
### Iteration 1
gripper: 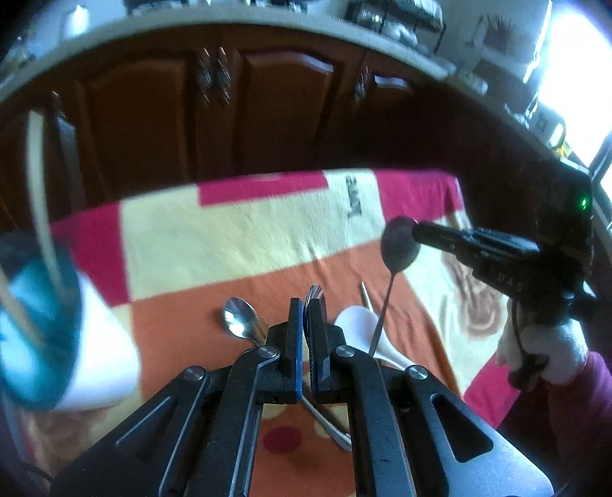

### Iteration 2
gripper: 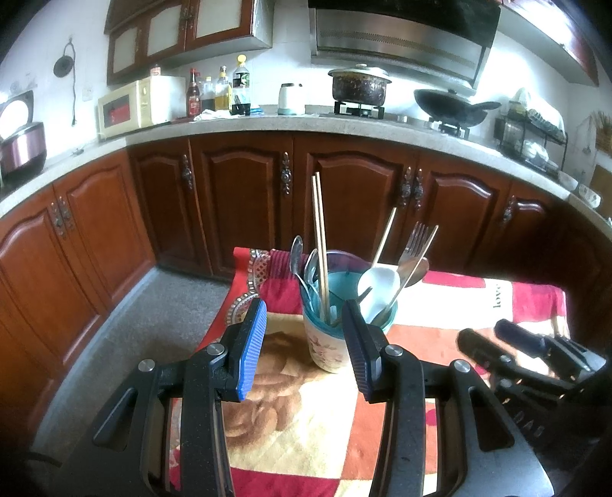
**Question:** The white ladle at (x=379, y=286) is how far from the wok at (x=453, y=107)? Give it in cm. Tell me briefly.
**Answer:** Looks like 83.1cm.

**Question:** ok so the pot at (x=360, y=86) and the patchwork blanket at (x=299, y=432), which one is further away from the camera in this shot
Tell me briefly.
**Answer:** Probably the pot.

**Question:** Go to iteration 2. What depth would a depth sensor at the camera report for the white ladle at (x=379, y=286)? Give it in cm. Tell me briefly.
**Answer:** I'd estimate 26.7cm.

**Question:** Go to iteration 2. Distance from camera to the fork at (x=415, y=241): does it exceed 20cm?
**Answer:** yes

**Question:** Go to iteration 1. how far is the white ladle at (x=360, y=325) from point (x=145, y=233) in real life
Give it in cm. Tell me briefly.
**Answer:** Roughly 25.2cm.

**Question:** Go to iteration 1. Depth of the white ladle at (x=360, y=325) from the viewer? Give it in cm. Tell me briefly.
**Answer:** Looks like 24.0cm.

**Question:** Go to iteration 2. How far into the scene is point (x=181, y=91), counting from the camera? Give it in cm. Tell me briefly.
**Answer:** I'd estimate 99.5cm.

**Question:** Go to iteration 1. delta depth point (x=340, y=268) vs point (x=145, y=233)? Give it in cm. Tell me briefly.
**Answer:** The gap is 7.4cm.

